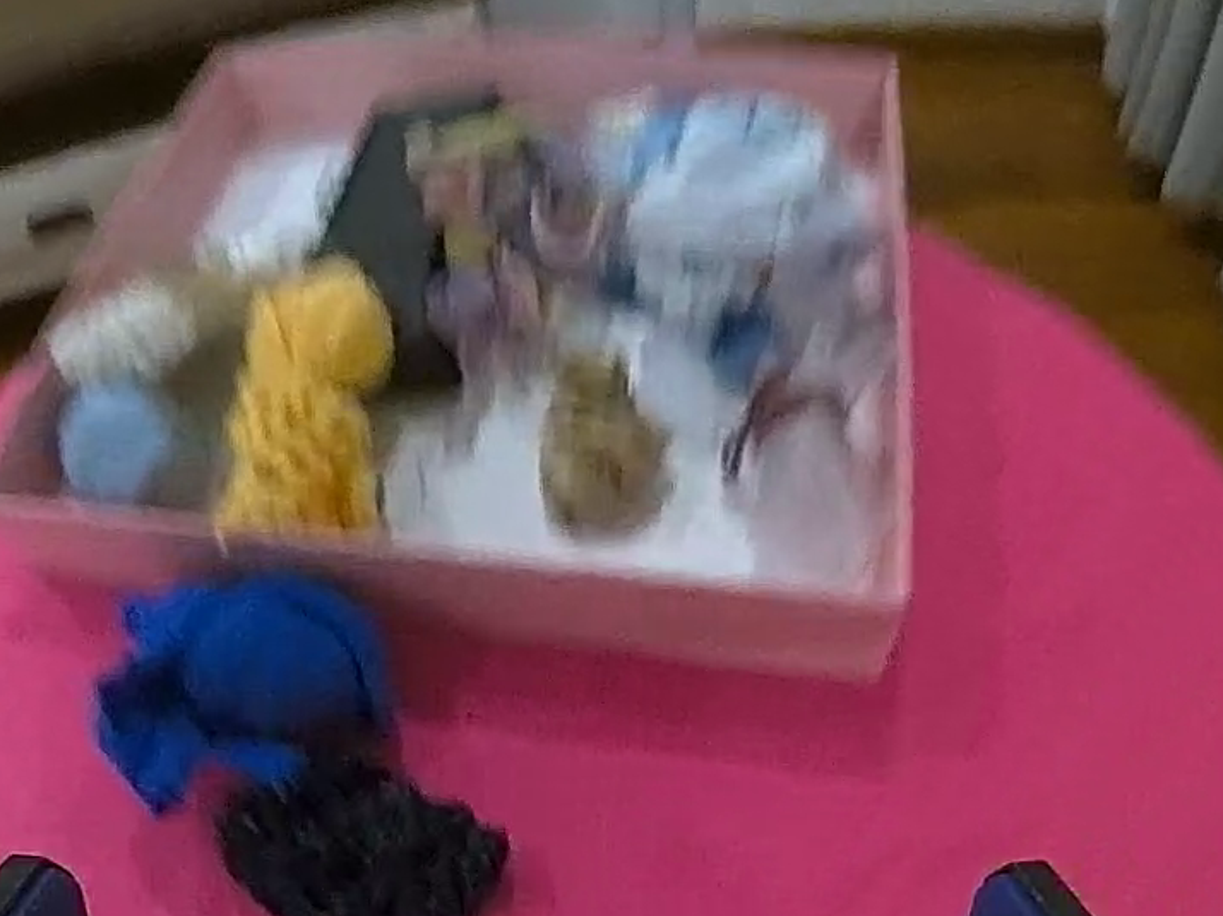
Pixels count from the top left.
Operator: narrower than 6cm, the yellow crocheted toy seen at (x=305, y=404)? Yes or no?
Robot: Yes.
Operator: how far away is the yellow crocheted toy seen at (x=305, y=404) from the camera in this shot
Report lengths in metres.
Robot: 0.304m.
